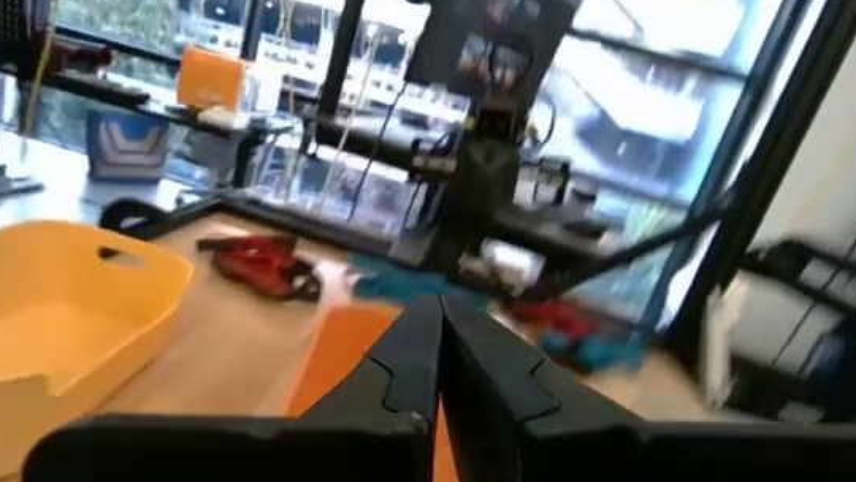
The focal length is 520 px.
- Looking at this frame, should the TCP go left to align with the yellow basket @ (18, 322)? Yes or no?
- yes
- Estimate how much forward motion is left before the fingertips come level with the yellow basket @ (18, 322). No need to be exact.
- 10in
